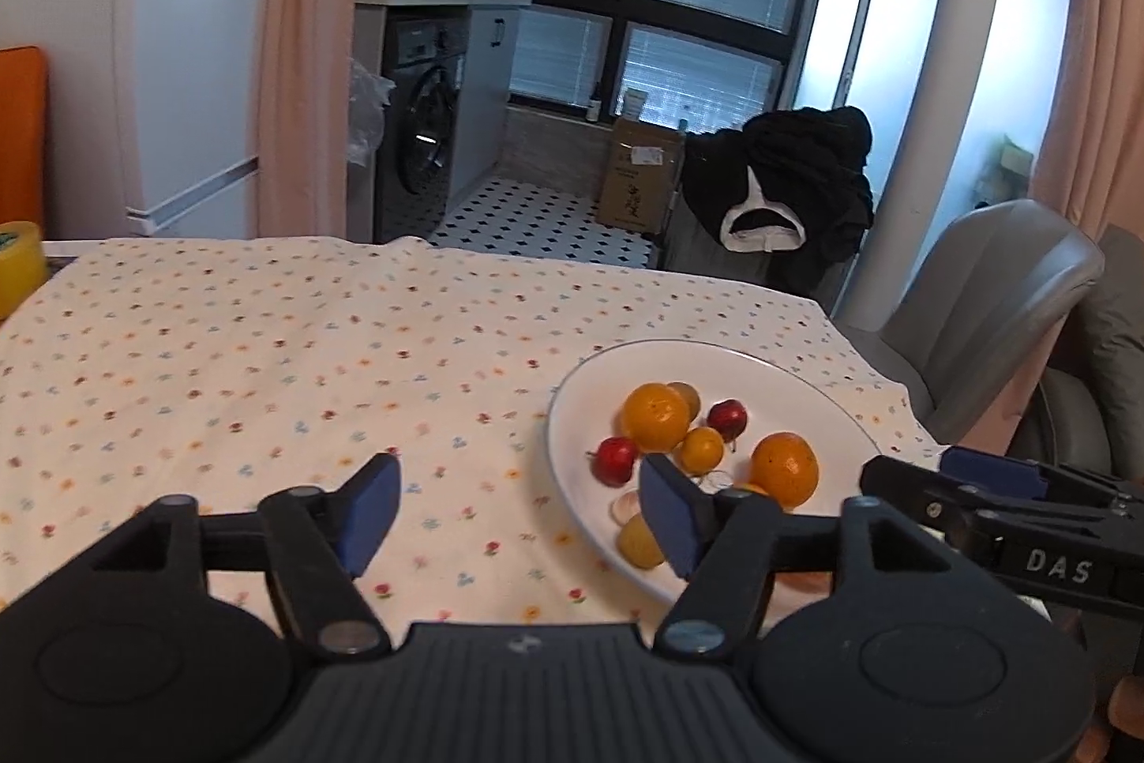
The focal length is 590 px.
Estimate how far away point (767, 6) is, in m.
2.239
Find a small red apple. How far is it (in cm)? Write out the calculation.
Location: (613, 459)
Opposite edges: (606, 485), (620, 437)
Size in pixels = sqrt((620 - 606)^2 + (485 - 437)^2) = 50 px
Physical size: about 2.7 cm
Depth = focal length * physical size / size in pixels = 590 * 2.7 / 50 = 31.9 cm
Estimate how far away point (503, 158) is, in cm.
284.9
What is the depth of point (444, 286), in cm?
45.2
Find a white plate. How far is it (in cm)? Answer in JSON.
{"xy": [780, 402], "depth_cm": 35.6}
